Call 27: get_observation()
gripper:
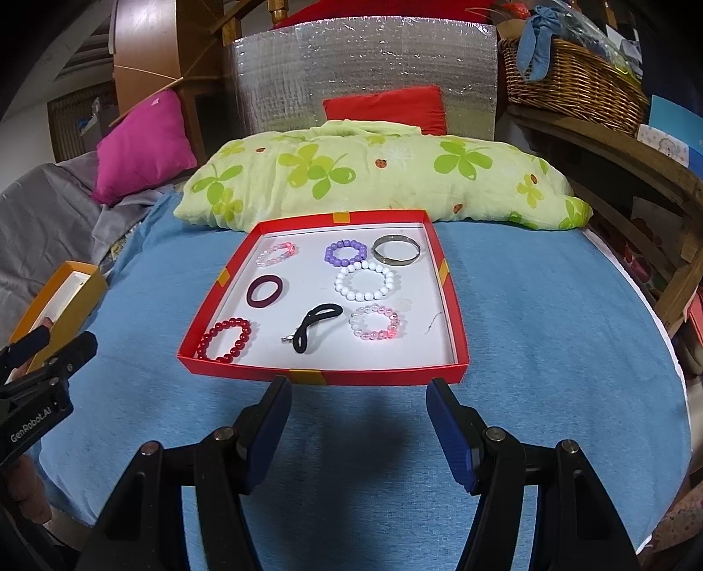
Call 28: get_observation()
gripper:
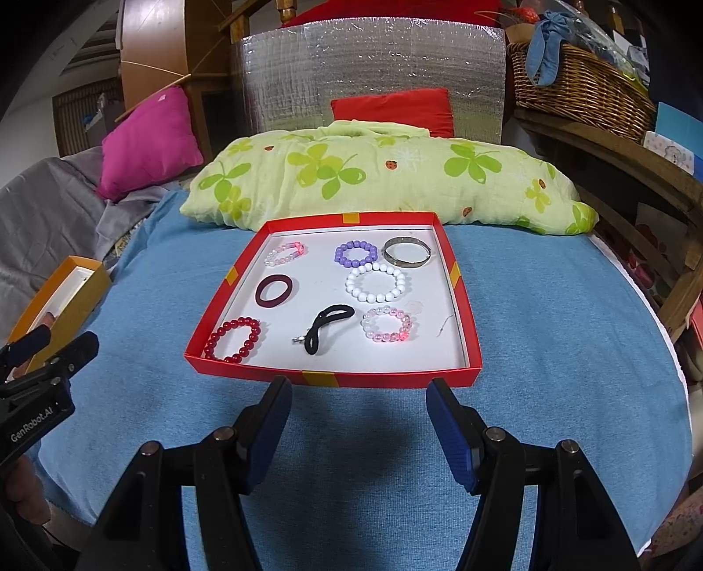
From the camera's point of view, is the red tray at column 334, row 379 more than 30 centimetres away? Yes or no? no
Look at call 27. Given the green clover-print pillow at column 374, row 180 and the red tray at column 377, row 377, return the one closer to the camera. red tray
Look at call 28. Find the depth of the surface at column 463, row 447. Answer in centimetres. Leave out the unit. 7.2
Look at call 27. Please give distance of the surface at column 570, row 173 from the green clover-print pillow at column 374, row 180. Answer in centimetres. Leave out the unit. 88.9
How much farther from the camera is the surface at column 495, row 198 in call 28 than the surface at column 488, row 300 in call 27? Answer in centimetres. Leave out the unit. 8.6
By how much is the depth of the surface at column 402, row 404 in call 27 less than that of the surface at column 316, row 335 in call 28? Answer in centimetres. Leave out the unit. 4.3
